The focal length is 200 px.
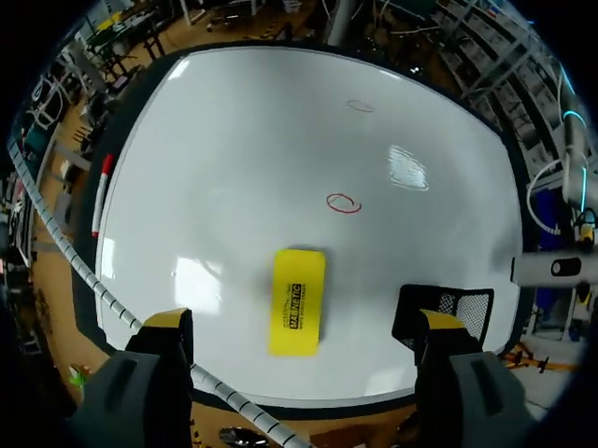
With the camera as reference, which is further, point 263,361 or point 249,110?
point 249,110

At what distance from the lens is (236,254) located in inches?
7.99

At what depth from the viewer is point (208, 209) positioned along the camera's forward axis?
20.7cm

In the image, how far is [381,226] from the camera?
22.4 cm

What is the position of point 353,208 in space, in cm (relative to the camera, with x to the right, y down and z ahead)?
(5.8, -2.3, 22.3)

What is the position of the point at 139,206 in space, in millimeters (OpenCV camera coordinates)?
(-222, -29, 197)

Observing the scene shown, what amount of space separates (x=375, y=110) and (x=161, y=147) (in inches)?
12.83

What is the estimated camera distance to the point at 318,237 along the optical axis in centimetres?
21.4

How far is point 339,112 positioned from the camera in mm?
244

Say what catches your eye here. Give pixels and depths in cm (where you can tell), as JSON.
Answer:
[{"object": "eraser", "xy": [299, 301], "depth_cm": 17.8}, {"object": "holder", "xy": [452, 308]}]

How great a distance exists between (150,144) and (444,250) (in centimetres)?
46.1

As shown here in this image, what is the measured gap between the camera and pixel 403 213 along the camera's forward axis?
9.03 inches

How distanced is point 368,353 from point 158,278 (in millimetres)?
275

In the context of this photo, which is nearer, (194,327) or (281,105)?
(194,327)

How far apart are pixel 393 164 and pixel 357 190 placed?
0.07 m

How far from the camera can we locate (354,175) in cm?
23.0

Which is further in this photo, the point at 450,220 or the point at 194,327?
the point at 450,220

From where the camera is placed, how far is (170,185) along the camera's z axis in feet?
0.68
